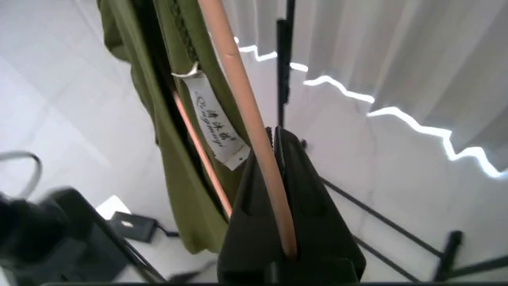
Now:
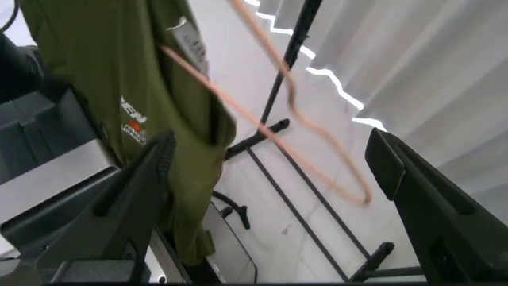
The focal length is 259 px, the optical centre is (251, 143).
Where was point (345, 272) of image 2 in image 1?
[418, 277]
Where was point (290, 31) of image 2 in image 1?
[274, 53]
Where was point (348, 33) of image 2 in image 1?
[331, 37]
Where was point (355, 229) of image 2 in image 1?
[412, 228]
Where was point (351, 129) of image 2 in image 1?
[369, 125]
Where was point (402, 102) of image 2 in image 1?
[410, 82]
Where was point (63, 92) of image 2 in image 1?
[89, 228]
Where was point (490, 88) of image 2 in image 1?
[497, 41]
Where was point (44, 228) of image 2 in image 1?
out of view
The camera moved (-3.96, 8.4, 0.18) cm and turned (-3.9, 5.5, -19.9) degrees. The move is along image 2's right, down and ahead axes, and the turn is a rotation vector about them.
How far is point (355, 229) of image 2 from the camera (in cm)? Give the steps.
Match in image 1: (412, 228)
Lens distortion: small
Corrected for the turn = (412, 228) rotated by (3.9, -5.5, 19.9) degrees = (344, 248)
Disparity in y = 248 − 229 = 19 px
Pixels from centre = 248 − 143 = 105 px
Depth = (focal length × move down − pixels from centre × move ahead) ÷ disparity = (259 × 8.4 − 105 × 0.18) ÷ 19 = (2175.6 − 18.9) ÷ 19 = 2156.7 ÷ 19 = 113.5 cm
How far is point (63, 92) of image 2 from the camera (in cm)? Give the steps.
Match in image 1: (89, 228)
Lens distortion: small
Corrected for the turn = (89, 228) rotated by (3.9, -5.5, 19.9) degrees = (37, 147)
Disparity in y = 147 − 92 = 55 px
Pixels from centre = 147 − 143 = 4 px
Depth = (focal length × move down − pixels from centre × move ahead) ÷ disparity = (259 × 8.4 − 4 × 0.18) ÷ 55 = (2175.6 − 0.72) ÷ 55 = 2174.88 ÷ 55 = 39.5 cm
